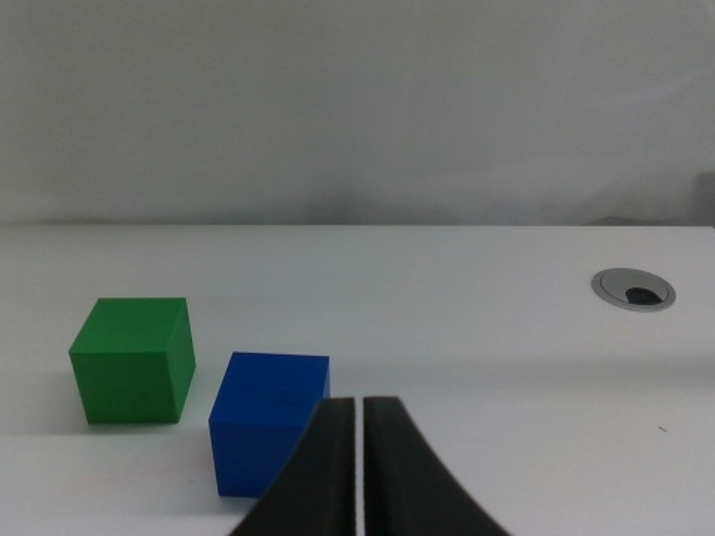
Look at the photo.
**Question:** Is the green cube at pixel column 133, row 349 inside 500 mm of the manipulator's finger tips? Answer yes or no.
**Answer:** Yes.

